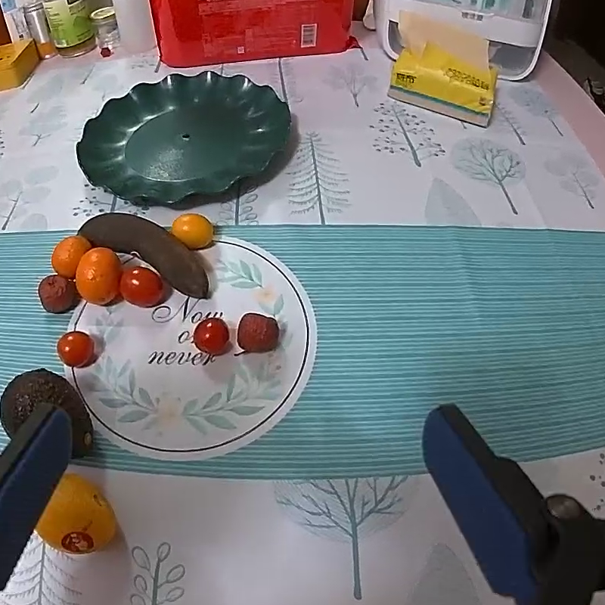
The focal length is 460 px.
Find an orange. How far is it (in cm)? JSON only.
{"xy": [95, 278], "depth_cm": 35.8}
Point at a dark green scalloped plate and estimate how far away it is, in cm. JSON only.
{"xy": [179, 138], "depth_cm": 50.9}
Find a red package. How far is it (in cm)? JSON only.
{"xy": [272, 12], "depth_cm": 55.8}
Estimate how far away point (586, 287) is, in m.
0.359
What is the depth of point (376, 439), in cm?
30.2
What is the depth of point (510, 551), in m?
0.067
